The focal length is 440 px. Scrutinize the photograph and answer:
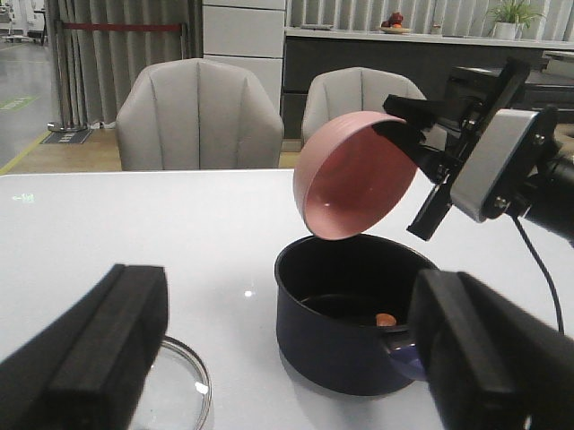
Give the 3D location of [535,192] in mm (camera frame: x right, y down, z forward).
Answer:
(174, -2, 312)

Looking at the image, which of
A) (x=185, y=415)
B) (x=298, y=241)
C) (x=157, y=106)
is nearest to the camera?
(x=185, y=415)

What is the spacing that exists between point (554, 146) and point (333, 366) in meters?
0.251

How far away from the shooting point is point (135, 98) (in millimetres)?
1268

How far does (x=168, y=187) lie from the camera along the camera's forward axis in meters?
0.840

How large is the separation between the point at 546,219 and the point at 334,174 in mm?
192

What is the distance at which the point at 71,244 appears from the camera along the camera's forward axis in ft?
2.074

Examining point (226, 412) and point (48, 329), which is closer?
point (48, 329)

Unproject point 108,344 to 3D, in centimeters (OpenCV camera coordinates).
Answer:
(-3.2, 2.7, 7.9)

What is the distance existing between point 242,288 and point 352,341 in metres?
0.213

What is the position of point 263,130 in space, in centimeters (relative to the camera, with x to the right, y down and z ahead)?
(-7.5, -19.8, 134.2)

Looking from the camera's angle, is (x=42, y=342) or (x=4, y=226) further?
(x=4, y=226)

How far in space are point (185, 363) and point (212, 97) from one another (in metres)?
1.070

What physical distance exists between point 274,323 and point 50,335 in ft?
1.430

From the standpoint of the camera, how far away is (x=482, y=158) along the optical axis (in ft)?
0.937

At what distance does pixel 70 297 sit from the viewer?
0.520m

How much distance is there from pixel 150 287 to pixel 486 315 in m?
0.069

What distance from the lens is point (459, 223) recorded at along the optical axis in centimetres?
77.0

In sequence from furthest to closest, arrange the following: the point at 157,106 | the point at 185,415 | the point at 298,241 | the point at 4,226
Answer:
the point at 157,106 → the point at 4,226 → the point at 298,241 → the point at 185,415

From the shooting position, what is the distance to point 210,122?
54.77 inches

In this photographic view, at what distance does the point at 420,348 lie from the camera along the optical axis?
0.330 feet

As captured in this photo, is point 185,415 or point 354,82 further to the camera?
point 354,82

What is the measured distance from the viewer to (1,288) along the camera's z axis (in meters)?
0.529
